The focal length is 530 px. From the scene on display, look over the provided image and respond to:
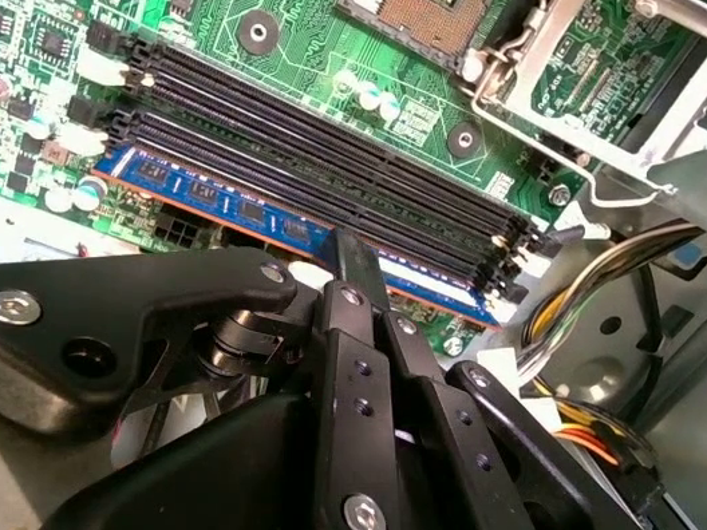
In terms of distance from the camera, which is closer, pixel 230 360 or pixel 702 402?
pixel 230 360

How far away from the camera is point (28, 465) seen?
0.06m

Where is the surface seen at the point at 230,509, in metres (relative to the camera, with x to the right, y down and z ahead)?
(-0.015, 0.030, 0.063)

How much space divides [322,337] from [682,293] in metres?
0.20

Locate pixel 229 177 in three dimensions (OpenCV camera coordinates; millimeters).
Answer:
(-40, -28, 171)

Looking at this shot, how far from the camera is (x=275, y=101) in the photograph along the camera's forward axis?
0.16m

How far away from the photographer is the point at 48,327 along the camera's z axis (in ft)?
0.22

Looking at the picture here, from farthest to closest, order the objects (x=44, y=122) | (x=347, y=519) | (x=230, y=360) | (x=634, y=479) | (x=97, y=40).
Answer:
(x=634, y=479) → (x=44, y=122) → (x=97, y=40) → (x=230, y=360) → (x=347, y=519)

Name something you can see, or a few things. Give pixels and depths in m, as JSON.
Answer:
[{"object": "ram", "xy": [233, 206], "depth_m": 0.162}, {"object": "green motherboard", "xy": [46, 38], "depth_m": 0.144}]

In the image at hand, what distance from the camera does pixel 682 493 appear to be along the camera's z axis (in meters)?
0.23

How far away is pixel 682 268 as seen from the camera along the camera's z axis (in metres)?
0.23

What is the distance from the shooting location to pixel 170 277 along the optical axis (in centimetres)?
9.0

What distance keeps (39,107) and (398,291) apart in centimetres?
12.4

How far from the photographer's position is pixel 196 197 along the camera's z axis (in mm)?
162

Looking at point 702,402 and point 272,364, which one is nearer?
point 272,364

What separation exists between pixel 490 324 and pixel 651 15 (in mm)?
103

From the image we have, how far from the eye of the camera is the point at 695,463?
23.2 cm

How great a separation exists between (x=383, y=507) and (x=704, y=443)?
22.8 cm
